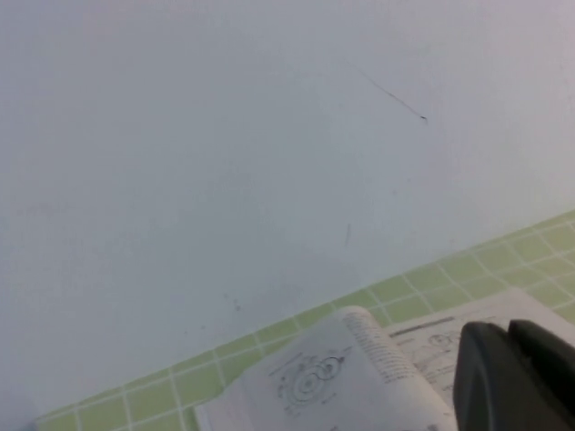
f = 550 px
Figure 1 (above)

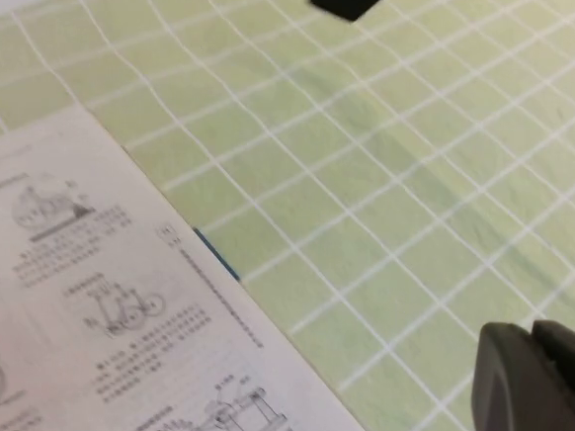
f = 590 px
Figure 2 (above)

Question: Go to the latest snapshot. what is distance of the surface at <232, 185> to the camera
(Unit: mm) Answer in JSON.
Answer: {"value_mm": 385}

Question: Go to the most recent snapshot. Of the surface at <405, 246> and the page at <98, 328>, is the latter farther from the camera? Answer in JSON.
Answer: {"value": false}

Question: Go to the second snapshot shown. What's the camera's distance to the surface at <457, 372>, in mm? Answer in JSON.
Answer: {"value_mm": 334}

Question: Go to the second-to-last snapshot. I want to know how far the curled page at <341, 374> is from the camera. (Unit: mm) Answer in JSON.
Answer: {"value_mm": 503}

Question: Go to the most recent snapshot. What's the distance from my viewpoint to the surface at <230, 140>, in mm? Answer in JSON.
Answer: {"value_mm": 408}

